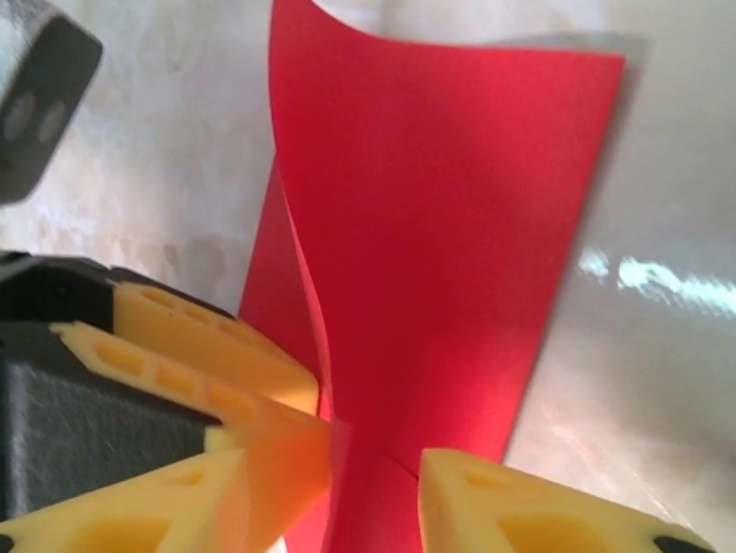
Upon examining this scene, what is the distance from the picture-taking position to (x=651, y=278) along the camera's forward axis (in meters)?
0.106

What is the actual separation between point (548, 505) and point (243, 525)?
1.79 inches

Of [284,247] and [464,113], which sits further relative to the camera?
[284,247]

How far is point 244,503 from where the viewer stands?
88 millimetres

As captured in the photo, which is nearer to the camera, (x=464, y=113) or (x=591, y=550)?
(x=591, y=550)

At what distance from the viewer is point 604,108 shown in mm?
109

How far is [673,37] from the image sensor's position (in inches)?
4.03

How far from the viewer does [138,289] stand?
0.153 m

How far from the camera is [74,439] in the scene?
0.301 ft

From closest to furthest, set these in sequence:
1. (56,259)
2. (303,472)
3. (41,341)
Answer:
1. (41,341)
2. (303,472)
3. (56,259)

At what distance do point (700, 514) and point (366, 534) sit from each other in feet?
0.215

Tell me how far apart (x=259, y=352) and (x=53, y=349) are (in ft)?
0.205

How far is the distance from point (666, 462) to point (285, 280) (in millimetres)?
104

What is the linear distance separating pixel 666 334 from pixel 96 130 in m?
0.238

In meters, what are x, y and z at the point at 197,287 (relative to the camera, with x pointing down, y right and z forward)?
(0.004, -0.059, 0.197)

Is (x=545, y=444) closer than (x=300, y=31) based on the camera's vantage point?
Yes

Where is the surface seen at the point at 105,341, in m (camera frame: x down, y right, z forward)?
(0.013, -0.051, 0.110)

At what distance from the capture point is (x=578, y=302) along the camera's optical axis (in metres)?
0.114

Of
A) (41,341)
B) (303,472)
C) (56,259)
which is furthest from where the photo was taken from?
(56,259)

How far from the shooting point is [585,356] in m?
0.113

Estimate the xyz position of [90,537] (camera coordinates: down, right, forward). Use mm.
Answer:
(31, -33, 67)

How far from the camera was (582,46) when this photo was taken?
0.369 feet
